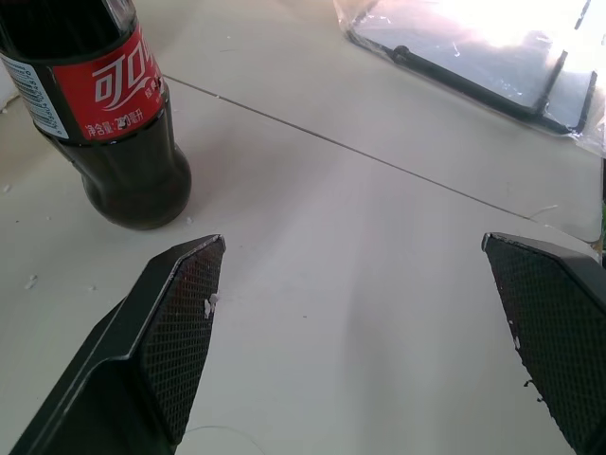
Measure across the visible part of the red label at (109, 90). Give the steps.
Actual size ~ 3.9 cm
Endpoints: (71, 109), (157, 67)
Size in the image = sqrt((157 - 71)**2 + (109 - 67)**2) = 96 px
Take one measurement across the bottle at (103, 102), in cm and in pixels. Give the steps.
Actual size ~ 5.4 cm
Endpoints: (39, 130), (162, 78)
Size in the image = sqrt((162 - 39)**2 + (130 - 78)**2) = 134 px
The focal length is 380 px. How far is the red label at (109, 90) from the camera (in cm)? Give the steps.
Distance from the camera = focal length * actual size / size in the image = 380 * 3.9 / 96 = 15.4 cm
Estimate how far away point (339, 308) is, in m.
0.202
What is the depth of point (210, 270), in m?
0.090
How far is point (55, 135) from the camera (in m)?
0.152
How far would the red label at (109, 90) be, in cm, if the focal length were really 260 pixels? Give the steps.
Distance from the camera = focal length * actual size / size in the image = 260 * 3.9 / 96 = 10.6 cm
